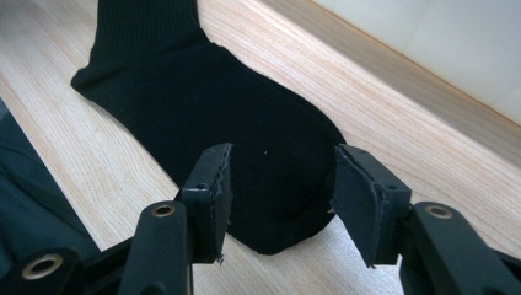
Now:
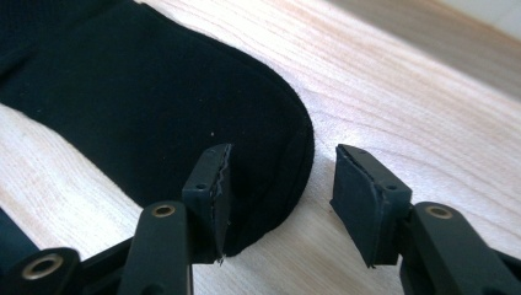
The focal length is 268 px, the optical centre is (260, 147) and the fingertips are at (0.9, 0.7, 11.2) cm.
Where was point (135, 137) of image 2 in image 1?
[198, 145]
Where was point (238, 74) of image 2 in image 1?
[291, 110]
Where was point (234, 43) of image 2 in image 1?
[289, 87]
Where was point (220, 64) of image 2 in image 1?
[277, 101]
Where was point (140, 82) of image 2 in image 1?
[209, 103]
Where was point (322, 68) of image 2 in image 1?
[358, 117]
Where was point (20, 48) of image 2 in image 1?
[116, 62]
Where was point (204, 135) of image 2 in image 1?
[258, 153]
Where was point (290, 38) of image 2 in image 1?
[334, 91]
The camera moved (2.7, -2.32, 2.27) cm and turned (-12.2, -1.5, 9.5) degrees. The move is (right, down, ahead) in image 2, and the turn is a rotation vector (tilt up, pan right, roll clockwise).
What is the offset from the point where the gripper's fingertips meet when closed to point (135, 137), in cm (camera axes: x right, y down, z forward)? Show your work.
Same point in image 1: (198, 145)
Lens distortion: small
With the camera's turn undone = (198, 145) rotated by (12.2, 1.5, -9.5) degrees = (200, 97)
Disparity in x = 200 - 135 = 65 px
Pixels from centre = 200 - 260 = -60 px
Depth = (focal length * move right - pixels from centre * move ahead) / disparity = (268 * 2.7 - (-60) * 2.27) / 65 = (723.6 - (-136.2)) / 65 = 859.8 / 65 = 13.2 cm
Right of the camera = (x - centre x) * depth / focal length = (135 - 260) * 13.2 / 268 = -6.2 cm
Down from the camera = (y - centre y) * depth / focal length = (137 - 147) * 13.2 / 268 = -0.5 cm
Offset = (right, down, depth) - fingertips = (-6.2, -0.5, 13.2) - (0.9, 0.7, 11.2) = (-7.1, -1.2, 2.0) cm
Would the fingertips close on that exact spot? no
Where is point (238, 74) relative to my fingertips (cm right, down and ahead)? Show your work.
Same point in image 1: (291, 110)
Lens distortion: small
With the camera's turn undone = (291, 110) rotated by (12.2, 1.5, -9.5) degrees = (288, 44)
Disparity in x = 288 - 238 = 50 px
Pixels from centre = 288 - 260 = 28 px
Depth = (focal length * move right - pixels from centre * move ahead) / disparity = (268 * 2.7 - 28 * 2.27) / 50 = (723.6 - 63.56) / 50 = 660.04 / 50 = 13.2 cm
Right of the camera = (x - centre x) * depth / focal length = (238 - 260) * 13.2 / 268 = -1.1 cm
Down from the camera = (y - centre y) * depth / focal length = (74 - 147) * 13.2 / 268 = -3.6 cm
Offset = (right, down, depth) - fingertips = (-1.1, -3.6, 13.2) - (0.9, 0.7, 11.2) = (-2.0, -4.3, 2.0) cm
Would the fingertips close on that exact spot? no
